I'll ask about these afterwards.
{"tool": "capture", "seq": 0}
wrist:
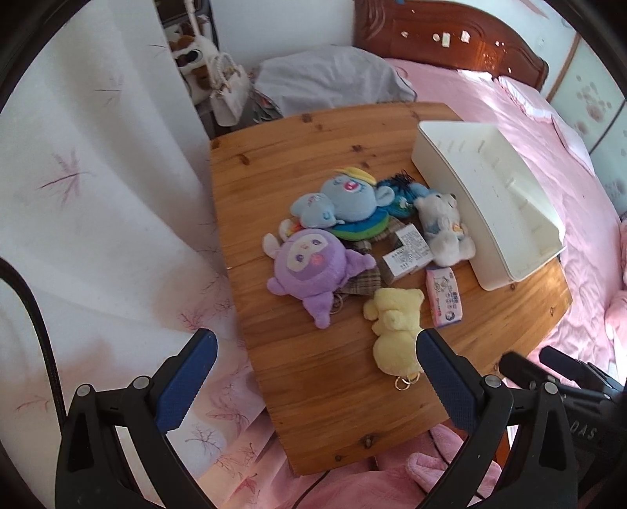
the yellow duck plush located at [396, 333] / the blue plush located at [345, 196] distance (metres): 0.18
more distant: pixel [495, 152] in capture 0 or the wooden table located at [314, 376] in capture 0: pixel [495, 152] in capture 0
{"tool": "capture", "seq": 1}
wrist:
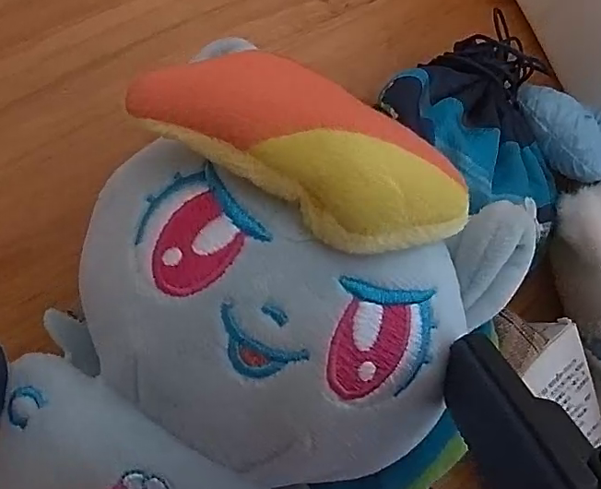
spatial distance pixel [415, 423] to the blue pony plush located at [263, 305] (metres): 0.04
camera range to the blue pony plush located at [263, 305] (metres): 0.09
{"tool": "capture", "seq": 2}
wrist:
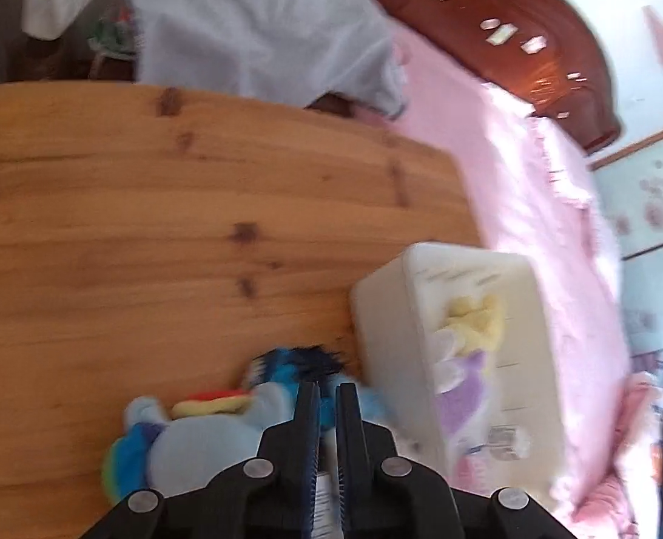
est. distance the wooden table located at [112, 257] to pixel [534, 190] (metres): 1.22
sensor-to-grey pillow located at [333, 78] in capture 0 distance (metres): 0.64
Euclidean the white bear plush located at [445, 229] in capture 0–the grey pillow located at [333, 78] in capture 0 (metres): 0.69
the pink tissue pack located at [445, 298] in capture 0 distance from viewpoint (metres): 0.29
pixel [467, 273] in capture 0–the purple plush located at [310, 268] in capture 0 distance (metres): 0.26
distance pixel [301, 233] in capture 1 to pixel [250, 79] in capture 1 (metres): 0.03
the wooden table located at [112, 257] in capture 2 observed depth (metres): 0.22
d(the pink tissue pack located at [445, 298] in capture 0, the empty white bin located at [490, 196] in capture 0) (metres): 0.28
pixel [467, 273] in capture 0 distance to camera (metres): 0.33
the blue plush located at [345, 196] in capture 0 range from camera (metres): 0.30
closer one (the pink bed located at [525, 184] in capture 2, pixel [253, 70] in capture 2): pixel [253, 70] in capture 2
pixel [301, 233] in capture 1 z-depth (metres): 0.10
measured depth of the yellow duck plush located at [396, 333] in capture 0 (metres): 0.26
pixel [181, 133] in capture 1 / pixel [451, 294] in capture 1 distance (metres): 0.06
